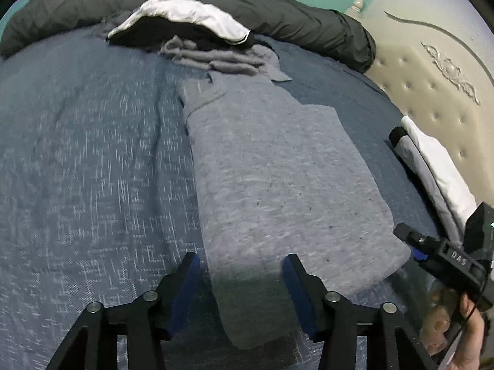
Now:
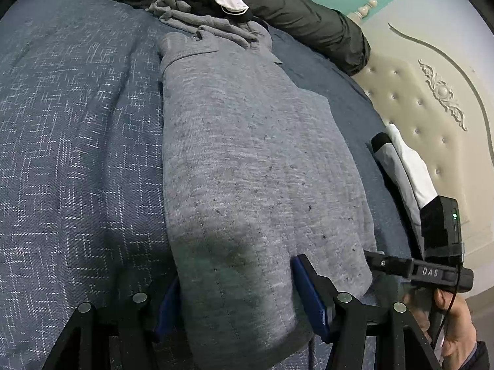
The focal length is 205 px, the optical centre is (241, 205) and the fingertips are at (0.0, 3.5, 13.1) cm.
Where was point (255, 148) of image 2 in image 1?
[258, 173]
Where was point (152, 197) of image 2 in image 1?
[195, 217]
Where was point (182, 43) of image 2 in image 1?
[196, 91]
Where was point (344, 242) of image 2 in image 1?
[351, 238]
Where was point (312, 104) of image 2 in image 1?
[318, 118]
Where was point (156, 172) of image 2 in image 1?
[195, 198]
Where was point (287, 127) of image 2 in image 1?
[295, 145]
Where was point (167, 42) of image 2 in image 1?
[184, 92]
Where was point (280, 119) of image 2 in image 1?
[288, 140]
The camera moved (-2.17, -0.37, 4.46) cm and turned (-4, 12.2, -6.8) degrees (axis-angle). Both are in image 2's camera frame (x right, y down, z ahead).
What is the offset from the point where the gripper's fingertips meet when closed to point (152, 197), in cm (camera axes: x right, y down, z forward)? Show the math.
Same point in image 1: (195, 217)
Lens distortion: small
Without the rotation = (195, 217) rotated by (4, -12.2, 6.8) degrees = (146, 194)
Parallax in x = 146 - 152 = -6 px, too small to triangulate
Estimated depth: about 12.2 cm
Right of the camera: about -5.7 cm
Down from the camera: about -0.4 cm
Offset = (right, down, depth) - fingertips = (-5.7, -0.4, 12.2) - (0.0, 3.5, 13.1) = (-5.7, -3.9, -0.9) cm
Between the fingers? no
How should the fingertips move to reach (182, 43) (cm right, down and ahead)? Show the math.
Same point in image 1: (196, 91)
Lens distortion: too large to triangulate
Estimated depth: about 15.2 cm
Right of the camera: about -6.0 cm
Down from the camera: about -16.4 cm
Offset = (right, down, depth) - fingertips = (-6.0, -16.4, 15.2) - (0.0, 3.5, 13.1) = (-6.0, -19.9, 2.1) cm
Between the fingers? no
